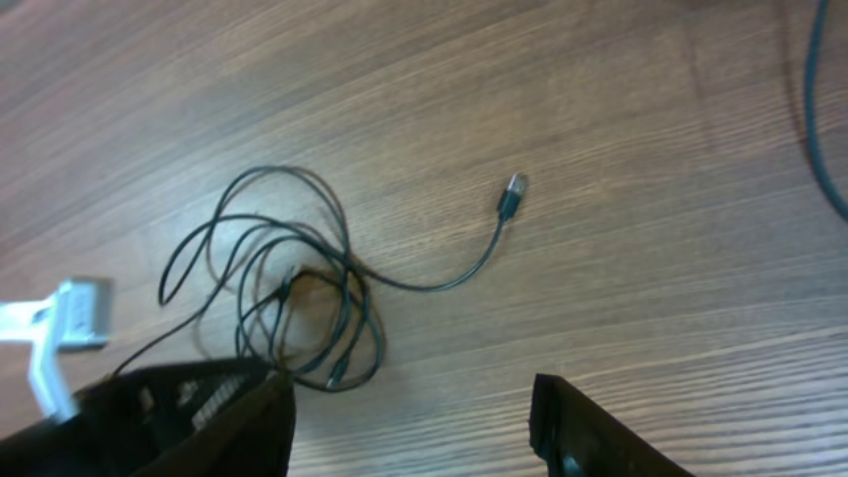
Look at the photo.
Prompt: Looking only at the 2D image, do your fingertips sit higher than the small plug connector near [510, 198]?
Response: no

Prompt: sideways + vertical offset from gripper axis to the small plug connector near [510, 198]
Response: 65 mm to the right, 33 mm down

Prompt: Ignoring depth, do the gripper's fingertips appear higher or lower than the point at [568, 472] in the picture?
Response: higher

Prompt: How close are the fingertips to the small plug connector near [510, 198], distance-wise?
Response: about 239 mm

